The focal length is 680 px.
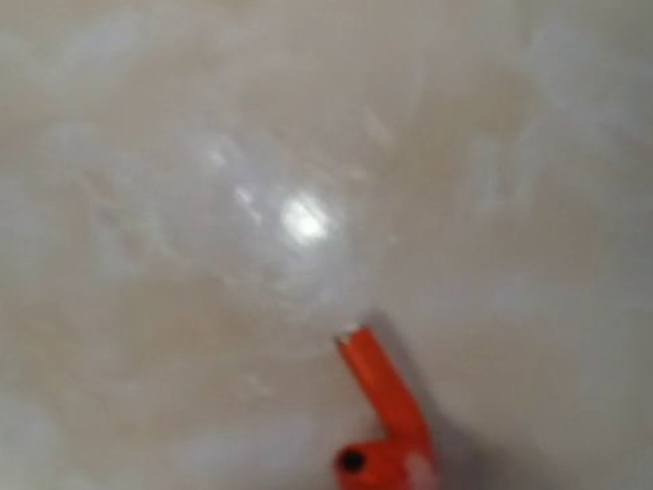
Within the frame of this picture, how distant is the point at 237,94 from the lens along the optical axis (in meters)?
0.12

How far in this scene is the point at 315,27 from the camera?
12.1cm

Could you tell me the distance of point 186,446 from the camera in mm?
107

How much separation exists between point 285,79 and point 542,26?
0.158 ft

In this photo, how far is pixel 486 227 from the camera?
0.365ft

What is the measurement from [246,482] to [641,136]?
8.9 cm

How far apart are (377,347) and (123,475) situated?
0.153 feet

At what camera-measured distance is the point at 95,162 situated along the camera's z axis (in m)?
0.12

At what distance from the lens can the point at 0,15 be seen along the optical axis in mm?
126

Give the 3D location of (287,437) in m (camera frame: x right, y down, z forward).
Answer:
(-0.006, 0.031, 0.106)

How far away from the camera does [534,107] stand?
115 millimetres

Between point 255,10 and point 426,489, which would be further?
point 255,10

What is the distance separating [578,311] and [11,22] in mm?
120

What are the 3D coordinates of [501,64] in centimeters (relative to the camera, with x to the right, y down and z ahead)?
(3.1, -3.2, 11.7)

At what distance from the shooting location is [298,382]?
10.8cm

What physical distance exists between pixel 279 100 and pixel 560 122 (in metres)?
0.05

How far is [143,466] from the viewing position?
106mm

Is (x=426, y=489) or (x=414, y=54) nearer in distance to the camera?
(x=426, y=489)

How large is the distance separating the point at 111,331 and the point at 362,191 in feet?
0.16

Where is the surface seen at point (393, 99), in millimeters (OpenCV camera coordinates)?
(12, -25, 117)
